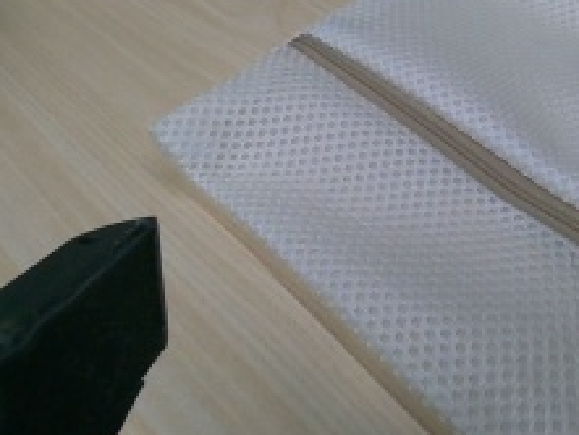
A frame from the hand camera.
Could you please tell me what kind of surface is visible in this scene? A light wood-grain surface
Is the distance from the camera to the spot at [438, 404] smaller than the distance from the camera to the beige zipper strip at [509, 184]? yes
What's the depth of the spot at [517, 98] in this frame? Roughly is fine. 0.19 meters
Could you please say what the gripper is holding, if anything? Nothing visible
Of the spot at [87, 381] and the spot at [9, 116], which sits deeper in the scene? the spot at [9, 116]
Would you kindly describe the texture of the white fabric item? Mesh with many small holes
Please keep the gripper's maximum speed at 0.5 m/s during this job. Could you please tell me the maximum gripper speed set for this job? The maximum gripper speed is 0.5 m/s.
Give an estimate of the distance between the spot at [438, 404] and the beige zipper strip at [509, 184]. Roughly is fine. 0.07 meters
